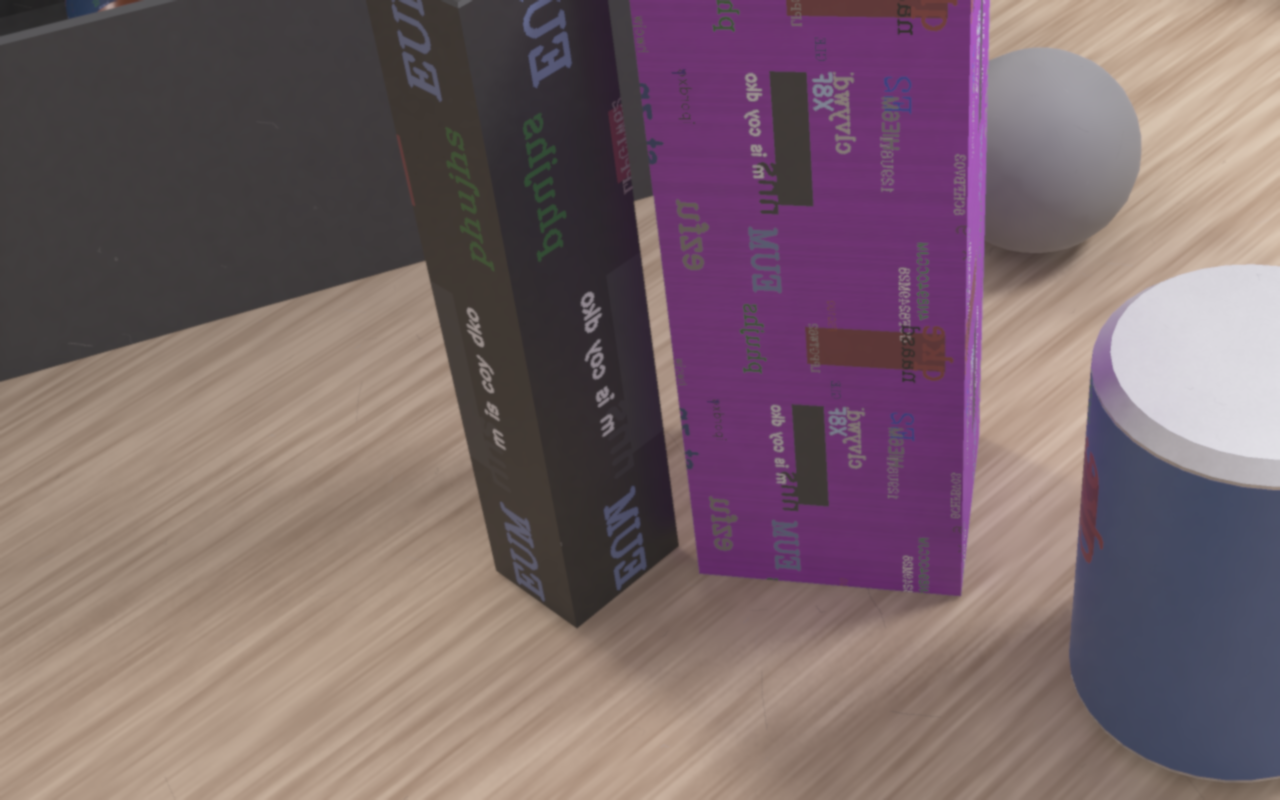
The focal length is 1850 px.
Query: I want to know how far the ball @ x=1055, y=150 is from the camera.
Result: 22.7 inches
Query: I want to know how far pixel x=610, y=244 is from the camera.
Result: 18.0 inches
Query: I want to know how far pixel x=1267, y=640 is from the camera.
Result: 16.5 inches
